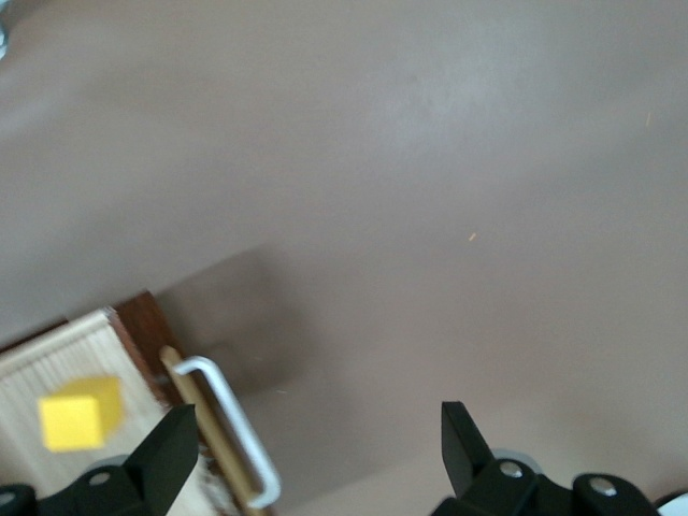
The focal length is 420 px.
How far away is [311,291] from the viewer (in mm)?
525

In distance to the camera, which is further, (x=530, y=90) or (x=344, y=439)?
(x=344, y=439)

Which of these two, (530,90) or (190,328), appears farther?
(190,328)

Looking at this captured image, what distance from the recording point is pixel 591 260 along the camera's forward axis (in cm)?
51.5

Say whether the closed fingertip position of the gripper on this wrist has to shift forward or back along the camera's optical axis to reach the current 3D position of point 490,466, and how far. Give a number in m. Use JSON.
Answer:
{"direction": "back", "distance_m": 0.055}

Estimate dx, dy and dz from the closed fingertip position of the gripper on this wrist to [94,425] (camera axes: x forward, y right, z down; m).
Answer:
(0.215, -0.222, 0.092)

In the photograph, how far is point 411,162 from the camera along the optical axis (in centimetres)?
49.8

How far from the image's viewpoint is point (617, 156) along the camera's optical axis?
494 millimetres

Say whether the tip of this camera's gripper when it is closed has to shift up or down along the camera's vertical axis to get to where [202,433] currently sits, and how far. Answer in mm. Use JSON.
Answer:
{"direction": "down", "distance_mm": 107}

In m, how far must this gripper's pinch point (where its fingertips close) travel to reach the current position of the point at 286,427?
0.43

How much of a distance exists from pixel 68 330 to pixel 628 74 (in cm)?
65.9

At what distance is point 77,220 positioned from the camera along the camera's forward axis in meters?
0.51

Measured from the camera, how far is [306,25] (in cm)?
47.4

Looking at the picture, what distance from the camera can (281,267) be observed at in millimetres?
520

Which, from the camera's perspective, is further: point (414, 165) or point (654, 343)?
point (654, 343)

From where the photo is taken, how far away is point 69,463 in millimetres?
437

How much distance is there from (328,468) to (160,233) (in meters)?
0.38

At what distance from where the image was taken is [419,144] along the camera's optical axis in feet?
1.62

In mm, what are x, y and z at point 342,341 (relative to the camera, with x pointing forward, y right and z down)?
(536, -6, 105)

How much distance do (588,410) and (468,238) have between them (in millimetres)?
287

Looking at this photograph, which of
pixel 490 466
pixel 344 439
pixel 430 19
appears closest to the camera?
pixel 490 466

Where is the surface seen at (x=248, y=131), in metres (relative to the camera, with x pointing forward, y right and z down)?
(0.494, -0.116, -0.152)

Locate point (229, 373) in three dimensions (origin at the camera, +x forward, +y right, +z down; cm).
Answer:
(54.3, -15.3, 14.9)

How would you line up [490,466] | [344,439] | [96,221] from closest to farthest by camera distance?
[490,466] → [96,221] → [344,439]

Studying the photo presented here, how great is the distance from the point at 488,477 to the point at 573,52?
527 millimetres

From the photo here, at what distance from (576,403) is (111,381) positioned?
56.1cm

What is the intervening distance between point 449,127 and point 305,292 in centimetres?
26.6
